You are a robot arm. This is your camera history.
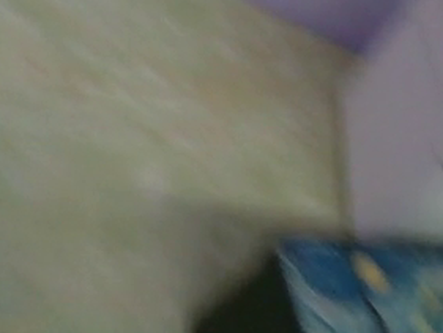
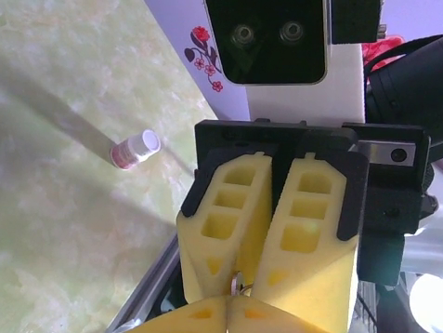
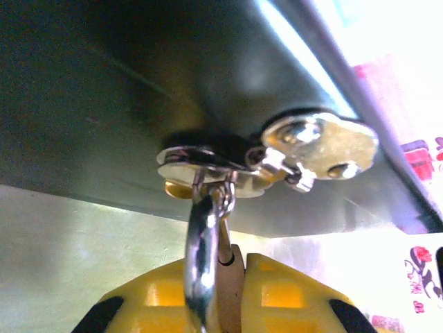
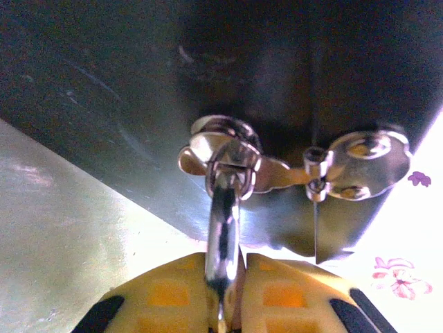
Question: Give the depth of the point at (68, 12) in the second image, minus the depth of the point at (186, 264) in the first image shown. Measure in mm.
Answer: 59 mm.

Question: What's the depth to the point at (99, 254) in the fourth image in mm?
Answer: About 95 mm.

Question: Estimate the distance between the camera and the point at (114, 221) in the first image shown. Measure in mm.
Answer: About 356 mm.

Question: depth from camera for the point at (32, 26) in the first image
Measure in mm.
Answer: About 413 mm.

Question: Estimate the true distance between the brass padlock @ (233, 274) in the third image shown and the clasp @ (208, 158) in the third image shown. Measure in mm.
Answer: About 37 mm.

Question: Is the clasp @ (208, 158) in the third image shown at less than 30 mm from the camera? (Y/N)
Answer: N.

